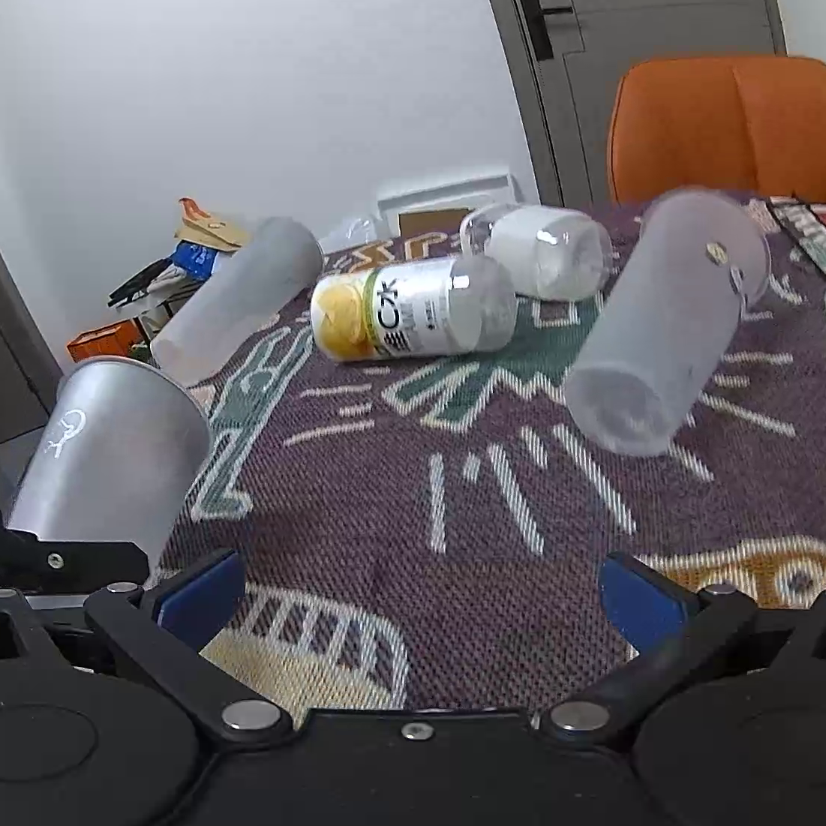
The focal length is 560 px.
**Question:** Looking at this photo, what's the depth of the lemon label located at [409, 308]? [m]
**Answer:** about 0.333m

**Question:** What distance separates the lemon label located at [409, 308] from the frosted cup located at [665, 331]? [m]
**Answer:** about 0.158m

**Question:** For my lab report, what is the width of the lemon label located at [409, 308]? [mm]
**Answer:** about 58mm

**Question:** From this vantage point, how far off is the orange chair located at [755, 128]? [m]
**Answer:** about 0.627m

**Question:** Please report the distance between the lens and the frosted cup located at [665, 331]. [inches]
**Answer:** about 8.9in

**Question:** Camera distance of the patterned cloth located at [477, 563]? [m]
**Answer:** about 0.220m

